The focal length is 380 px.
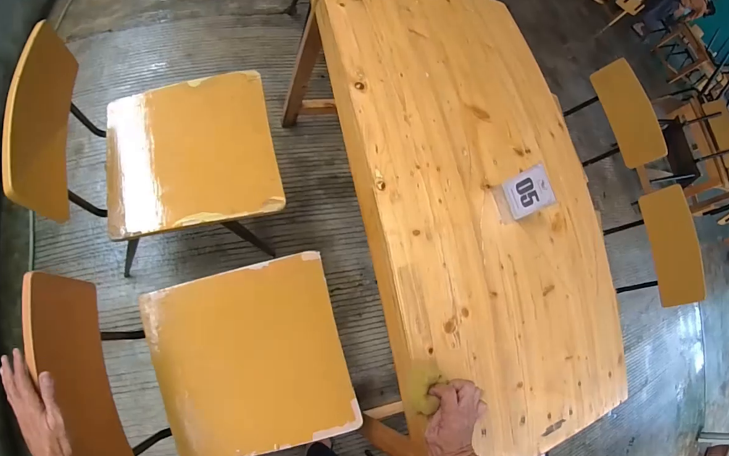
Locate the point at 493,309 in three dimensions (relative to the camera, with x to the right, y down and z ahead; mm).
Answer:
(234, 143, 649)

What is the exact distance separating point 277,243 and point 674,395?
9.641 feet

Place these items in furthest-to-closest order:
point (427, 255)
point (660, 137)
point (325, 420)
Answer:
1. point (660, 137)
2. point (325, 420)
3. point (427, 255)

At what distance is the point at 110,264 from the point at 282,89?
38.22 inches

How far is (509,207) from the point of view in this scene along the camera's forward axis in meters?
0.723

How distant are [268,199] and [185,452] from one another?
614mm

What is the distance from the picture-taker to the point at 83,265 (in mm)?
1051

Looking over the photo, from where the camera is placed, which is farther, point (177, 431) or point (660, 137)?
point (660, 137)

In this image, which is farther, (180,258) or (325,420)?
(180,258)

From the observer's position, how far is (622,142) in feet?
3.739

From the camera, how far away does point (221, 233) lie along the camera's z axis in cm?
123.9

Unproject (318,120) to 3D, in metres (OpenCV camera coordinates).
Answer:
(-0.183, -0.444, 1.509)

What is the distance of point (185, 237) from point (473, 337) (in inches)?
40.34

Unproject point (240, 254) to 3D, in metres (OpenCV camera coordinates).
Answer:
(-0.410, 0.082, 1.209)

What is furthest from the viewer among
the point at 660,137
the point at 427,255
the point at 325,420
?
the point at 660,137

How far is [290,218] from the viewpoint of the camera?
1357mm

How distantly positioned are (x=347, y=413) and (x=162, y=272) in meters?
0.787

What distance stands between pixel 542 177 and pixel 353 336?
3.004 ft

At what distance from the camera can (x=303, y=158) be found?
149.1cm

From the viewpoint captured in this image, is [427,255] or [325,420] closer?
[427,255]

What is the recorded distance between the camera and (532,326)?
672 millimetres

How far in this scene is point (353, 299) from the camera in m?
1.352

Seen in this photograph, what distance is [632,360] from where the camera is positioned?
177.3 cm
